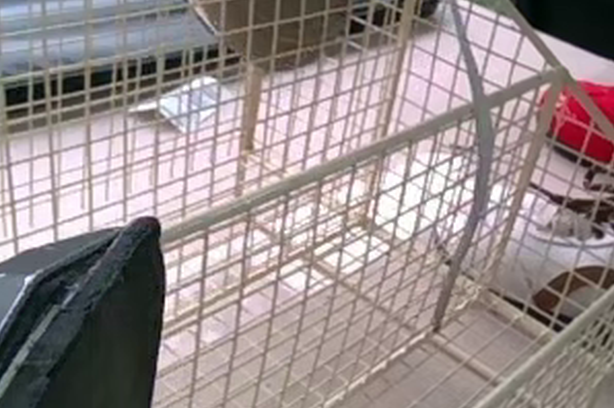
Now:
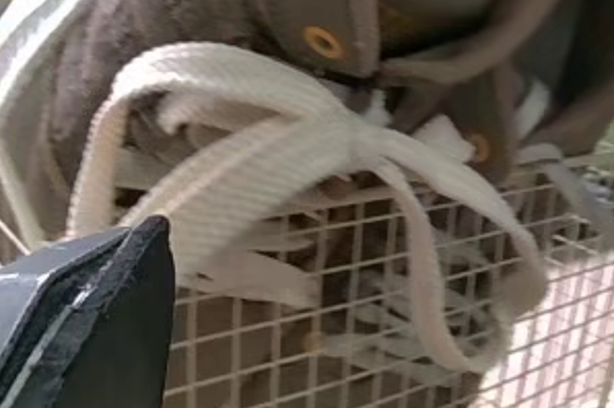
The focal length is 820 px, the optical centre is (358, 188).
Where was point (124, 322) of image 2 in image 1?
on the gripper
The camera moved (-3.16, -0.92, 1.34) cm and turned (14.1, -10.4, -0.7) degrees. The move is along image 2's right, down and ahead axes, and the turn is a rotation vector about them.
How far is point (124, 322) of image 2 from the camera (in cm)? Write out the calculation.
Match in image 1: it moves with the camera, so can't triangulate
Depth by eye ≈ 7.9 cm
